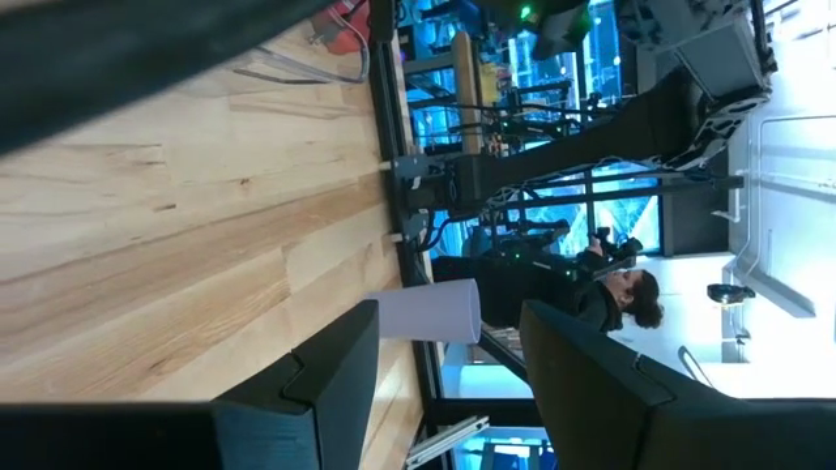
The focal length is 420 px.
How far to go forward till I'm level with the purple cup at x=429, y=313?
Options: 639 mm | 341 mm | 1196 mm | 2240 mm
341 mm
